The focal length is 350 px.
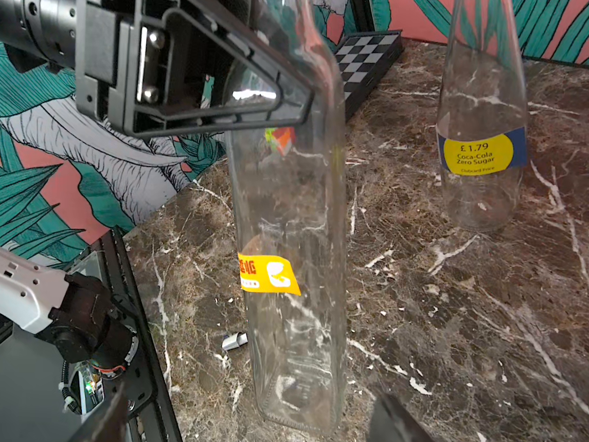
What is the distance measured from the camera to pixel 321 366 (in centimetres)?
19.6

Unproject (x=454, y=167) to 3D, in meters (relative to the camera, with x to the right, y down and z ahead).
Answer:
(0.159, -0.052, 0.380)

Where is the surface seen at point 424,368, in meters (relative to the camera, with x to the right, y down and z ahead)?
(0.126, 0.137, 0.373)

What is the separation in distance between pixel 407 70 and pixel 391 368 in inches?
20.49

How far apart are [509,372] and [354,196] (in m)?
0.273

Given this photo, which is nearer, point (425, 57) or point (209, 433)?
point (209, 433)

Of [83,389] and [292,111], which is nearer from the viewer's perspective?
[292,111]

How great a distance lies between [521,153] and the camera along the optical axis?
1.148 ft

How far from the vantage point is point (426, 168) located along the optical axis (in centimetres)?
52.7

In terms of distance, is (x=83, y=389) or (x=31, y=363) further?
(x=31, y=363)

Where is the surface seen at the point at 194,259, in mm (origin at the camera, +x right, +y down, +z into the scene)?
(-175, 61, 577)

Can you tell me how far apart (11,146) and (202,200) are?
1.156ft

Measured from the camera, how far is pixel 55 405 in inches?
19.19

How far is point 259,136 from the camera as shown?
0.153 meters

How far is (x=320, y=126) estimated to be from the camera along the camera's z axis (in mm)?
150

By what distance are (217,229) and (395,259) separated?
299mm

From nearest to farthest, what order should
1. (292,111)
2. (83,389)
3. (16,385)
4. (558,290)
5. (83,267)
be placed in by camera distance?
(292,111), (558,290), (83,389), (16,385), (83,267)

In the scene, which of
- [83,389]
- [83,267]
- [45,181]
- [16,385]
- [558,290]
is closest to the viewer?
[558,290]

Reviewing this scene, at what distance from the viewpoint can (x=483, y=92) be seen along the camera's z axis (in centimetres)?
31.9

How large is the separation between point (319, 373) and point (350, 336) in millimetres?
227

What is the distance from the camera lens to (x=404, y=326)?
403 mm

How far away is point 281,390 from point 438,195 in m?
0.368

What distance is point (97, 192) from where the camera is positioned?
67.1cm
